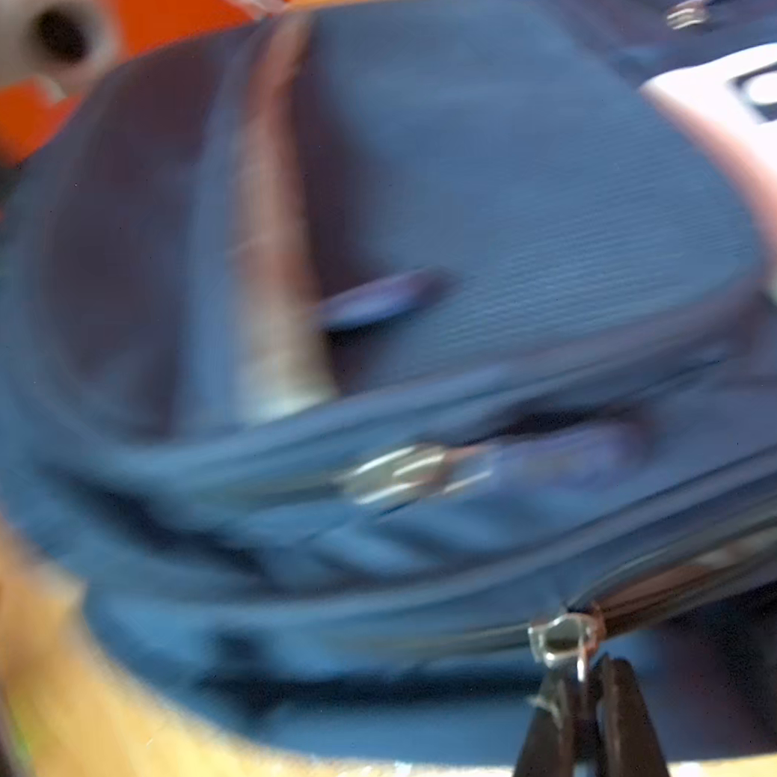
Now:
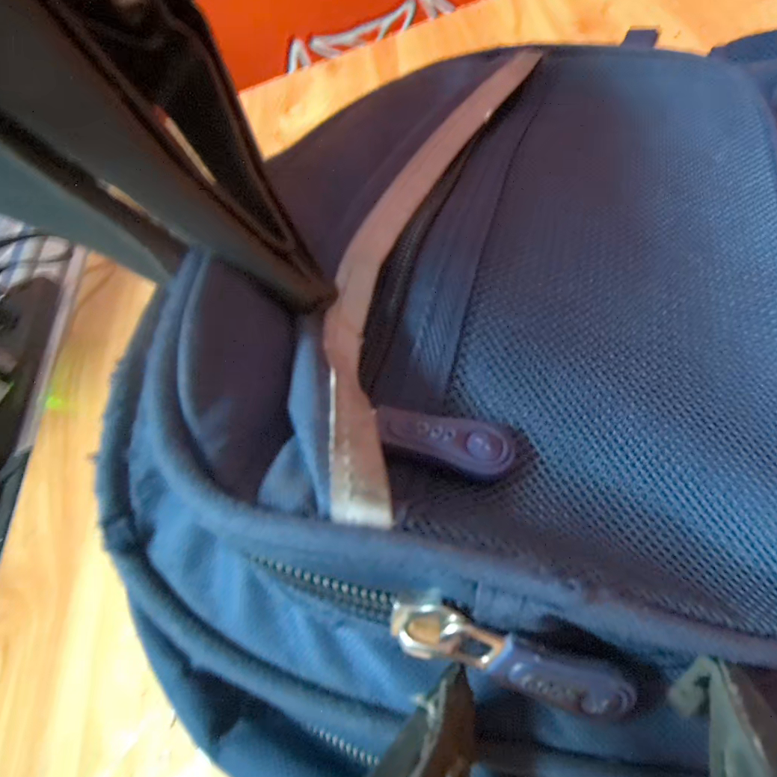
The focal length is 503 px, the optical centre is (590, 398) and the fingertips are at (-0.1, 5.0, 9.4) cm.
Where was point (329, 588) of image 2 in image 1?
[293, 487]
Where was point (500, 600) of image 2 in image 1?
[448, 414]
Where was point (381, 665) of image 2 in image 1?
[383, 544]
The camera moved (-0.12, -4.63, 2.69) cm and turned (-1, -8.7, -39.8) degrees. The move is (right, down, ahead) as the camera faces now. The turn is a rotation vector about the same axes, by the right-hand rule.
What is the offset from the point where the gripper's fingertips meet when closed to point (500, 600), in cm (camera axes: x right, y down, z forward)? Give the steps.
In image 1: (448, 414)
Lens distortion: small
With the camera's turn undone = (448, 414) rotated by (1, 8.7, 39.8) degrees = (546, 339)
Disparity in y = 339 − 600 = -261 px
Pixels from centre = 339 − 398 = -59 px
Depth = (focal length × move down − pixels from centre × move ahead) ÷ disparity = (503 × (-4.63) − (-59) × 2.69) ÷ (-261) = (-2328.89 − (-158.71)) ÷ (-261) = -2170.18 ÷ (-261) = 8.3 cm
Right of the camera ≈ -1.5 cm
Down from the camera ≈ 3.1 cm
Offset = (right, down, depth) − fingertips = (-1.5, 3.1, 8.3) − (-0.1, 5.0, 9.4) = (-1.4, -1.9, -1.1) cm
If I closed now, would that point be between the fingertips? no
